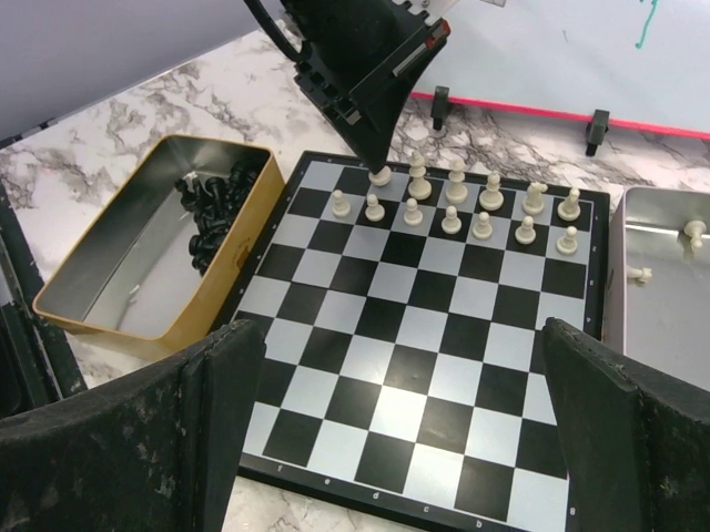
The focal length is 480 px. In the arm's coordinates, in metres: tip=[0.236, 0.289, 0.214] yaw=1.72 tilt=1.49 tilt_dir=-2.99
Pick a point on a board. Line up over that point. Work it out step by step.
Board: at (402, 429)
Spot straight below the gripper: (424, 471)
Offset right in the picture: about -0.013 m
Offset up in the picture: about 0.025 m
Picture right, in the arm's axes = (cos(yaw), sin(yaw)) = (cos(1.72), sin(1.72)) = (-0.149, 0.989)
Picture up, in the arm's axes = (-sin(yaw), cos(yaw)) = (-0.989, -0.149)
Move = offset right * picture right + offset up * picture up = -0.013 * (-0.149, 0.989) + 0.025 * (-0.989, -0.149) = (-0.023, -0.017) m
Goal = tip + move = (0.236, 0.289) + (-0.023, -0.017) = (0.213, 0.272) m
Distance to move = sqrt((-0.023)^2 + (-0.017)^2) = 0.029 m
Already lined up (within 0.02 m)? 0.029 >= 0.02, so no
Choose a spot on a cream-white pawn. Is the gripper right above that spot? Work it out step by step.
Cream-white pawn: at (376, 210)
Spot straight below the gripper: (424, 471)
Offset right in the picture: about -0.037 m
Offset up in the picture: about 0.206 m
Picture right, in the arm's axes = (cos(yaw), sin(yaw)) = (cos(1.72), sin(1.72)) = (-0.149, 0.989)
Picture up, in the arm's axes = (-sin(yaw), cos(yaw)) = (-0.989, -0.149)
Move = offset right * picture right + offset up * picture up = -0.037 * (-0.149, 0.989) + 0.206 * (-0.989, -0.149) = (-0.198, -0.067) m
Goal = tip + move = (0.236, 0.289) + (-0.198, -0.067) = (0.038, 0.222) m
Distance to move = sqrt((-0.198)^2 + (-0.067)^2) = 0.209 m
Lined up (within 0.02 m)? 0.209 >= 0.02, so no
